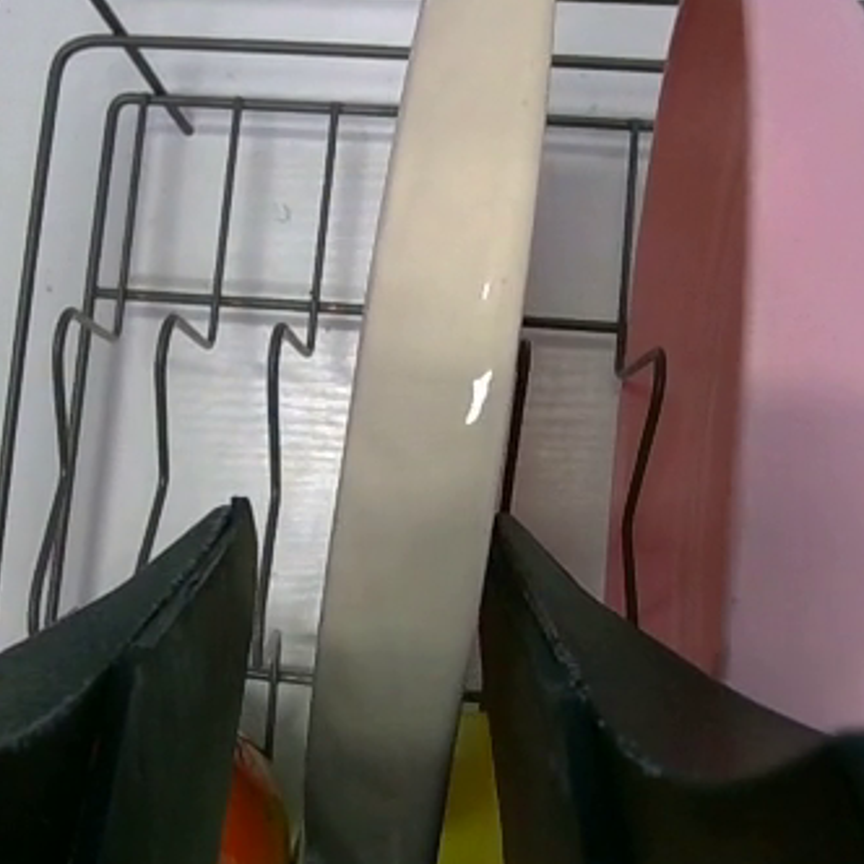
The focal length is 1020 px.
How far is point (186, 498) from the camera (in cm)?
32.8
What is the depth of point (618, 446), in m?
0.31
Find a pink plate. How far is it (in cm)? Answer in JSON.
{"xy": [787, 352], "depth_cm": 10.6}
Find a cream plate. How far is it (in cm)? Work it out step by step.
Pixel: (448, 300)
Edge pixels: (350, 411), (505, 434)
Span in pixels = √((505 − 350)² + (434 − 411)²) = 157 px
True span ≈ 1.6 cm
Depth = focal length × true span / span in pixels = 1020 × 1.6 / 157 = 10.4 cm
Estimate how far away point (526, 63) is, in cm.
11.0
